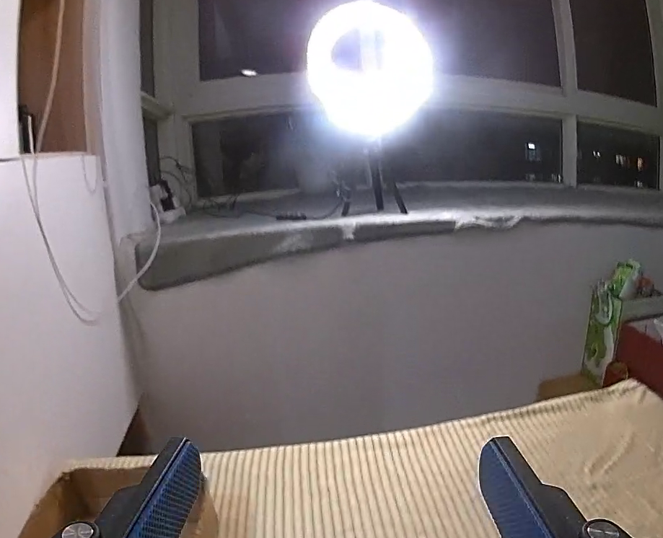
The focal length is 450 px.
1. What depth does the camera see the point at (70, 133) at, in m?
0.726
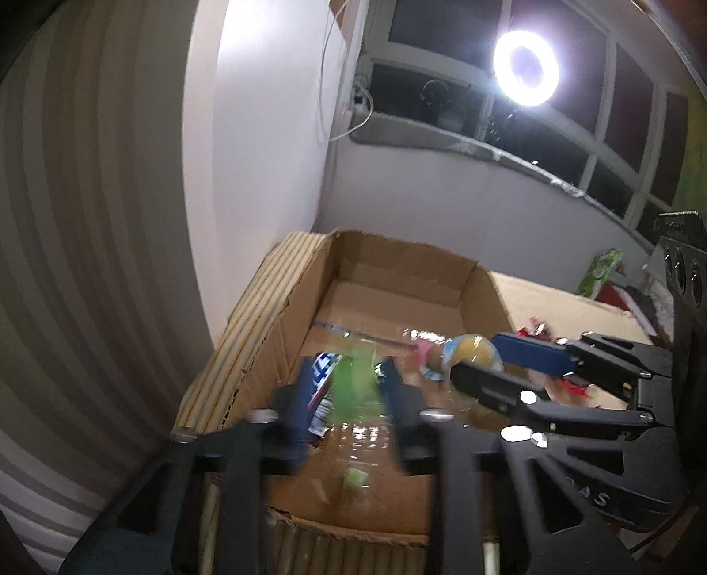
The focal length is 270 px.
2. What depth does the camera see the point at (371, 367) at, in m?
0.118
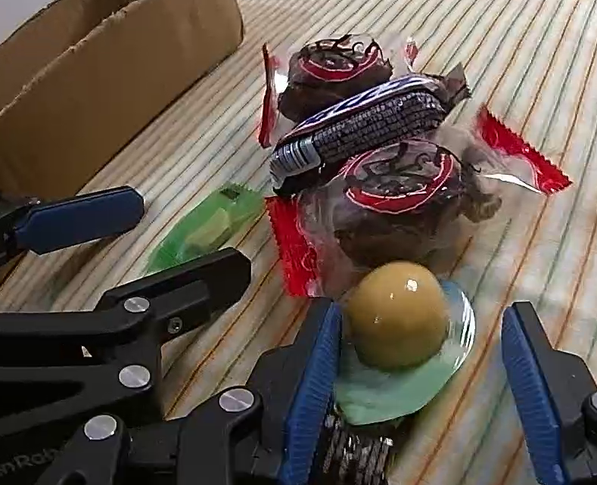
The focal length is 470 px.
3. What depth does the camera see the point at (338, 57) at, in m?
0.171
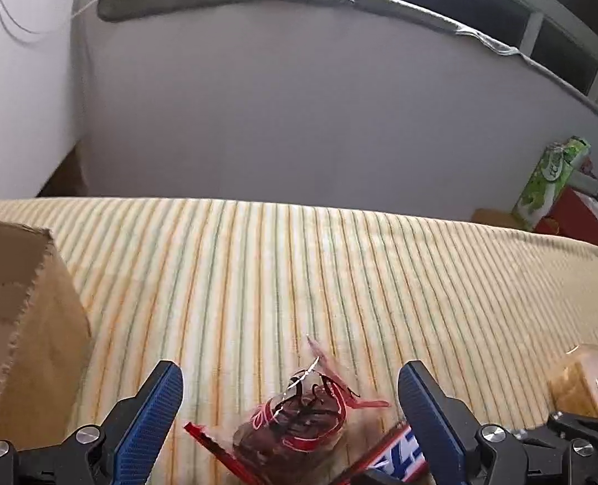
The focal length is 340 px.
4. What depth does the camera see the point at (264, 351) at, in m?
0.156
